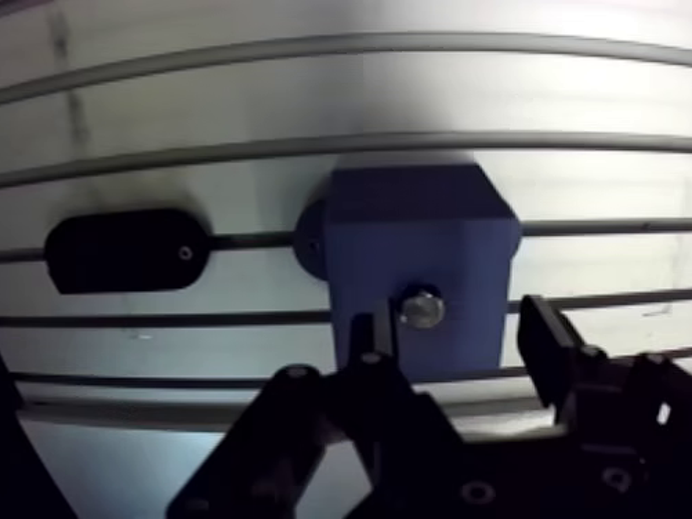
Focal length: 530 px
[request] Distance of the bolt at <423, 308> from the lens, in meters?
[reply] Approximately 0.209 m.
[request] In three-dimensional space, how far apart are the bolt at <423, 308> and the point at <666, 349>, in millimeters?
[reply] Approximately 221 mm.
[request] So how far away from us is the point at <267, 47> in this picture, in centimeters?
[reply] Around 24.1 cm.
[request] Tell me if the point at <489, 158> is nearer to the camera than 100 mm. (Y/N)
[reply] N
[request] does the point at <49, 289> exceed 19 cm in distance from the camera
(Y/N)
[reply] Y
